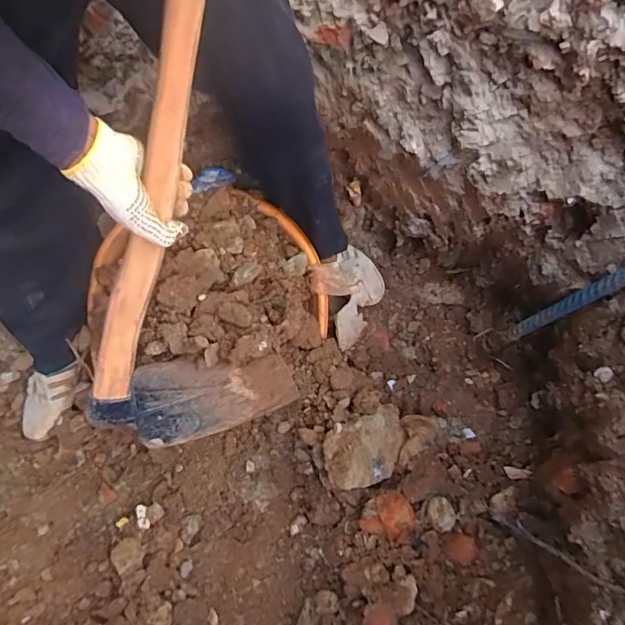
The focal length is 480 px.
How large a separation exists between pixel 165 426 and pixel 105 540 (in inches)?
14.75

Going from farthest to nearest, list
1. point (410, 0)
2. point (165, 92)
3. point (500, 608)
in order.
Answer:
point (500, 608) > point (410, 0) > point (165, 92)

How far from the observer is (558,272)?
0.774 m

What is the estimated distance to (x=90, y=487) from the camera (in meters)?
0.924

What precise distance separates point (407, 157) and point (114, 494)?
2.640 feet

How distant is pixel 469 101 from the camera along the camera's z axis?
2.275 ft

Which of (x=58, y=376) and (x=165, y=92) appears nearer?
(x=165, y=92)

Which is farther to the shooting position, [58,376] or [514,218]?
[58,376]

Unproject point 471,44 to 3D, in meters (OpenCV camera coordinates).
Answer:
(0.210, -0.355, 0.640)

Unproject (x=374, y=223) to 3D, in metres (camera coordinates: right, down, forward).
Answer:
(0.130, -0.187, 1.022)

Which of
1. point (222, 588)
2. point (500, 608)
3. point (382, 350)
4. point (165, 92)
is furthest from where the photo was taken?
point (382, 350)

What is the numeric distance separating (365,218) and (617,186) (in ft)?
1.567

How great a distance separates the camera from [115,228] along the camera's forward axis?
89.5cm

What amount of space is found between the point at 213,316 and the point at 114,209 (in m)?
0.281

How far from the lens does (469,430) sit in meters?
0.938

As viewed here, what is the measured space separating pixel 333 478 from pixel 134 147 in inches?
22.62

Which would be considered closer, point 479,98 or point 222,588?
point 479,98

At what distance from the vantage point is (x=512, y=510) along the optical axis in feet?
2.627

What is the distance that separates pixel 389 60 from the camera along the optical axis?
2.344 feet

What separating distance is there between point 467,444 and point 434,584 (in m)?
0.258

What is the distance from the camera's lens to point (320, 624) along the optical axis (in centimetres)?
81.1

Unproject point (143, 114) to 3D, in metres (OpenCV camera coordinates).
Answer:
(-0.307, -0.361, 0.880)

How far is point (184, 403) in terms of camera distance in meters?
0.710
